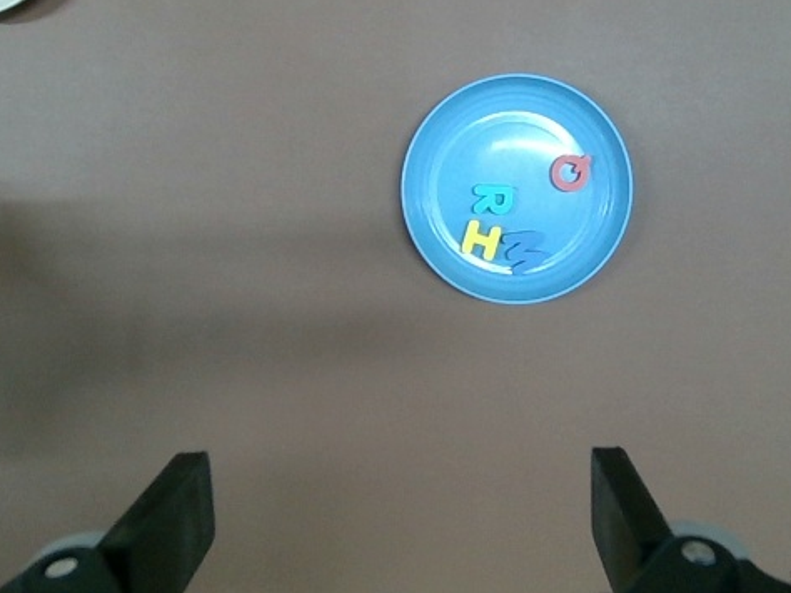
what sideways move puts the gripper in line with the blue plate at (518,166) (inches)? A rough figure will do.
3 inches right or so.
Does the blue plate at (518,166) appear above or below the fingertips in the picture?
In the picture, the blue plate at (518,166) is above the fingertips.
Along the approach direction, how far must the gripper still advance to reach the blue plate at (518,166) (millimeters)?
414 millimeters forward.
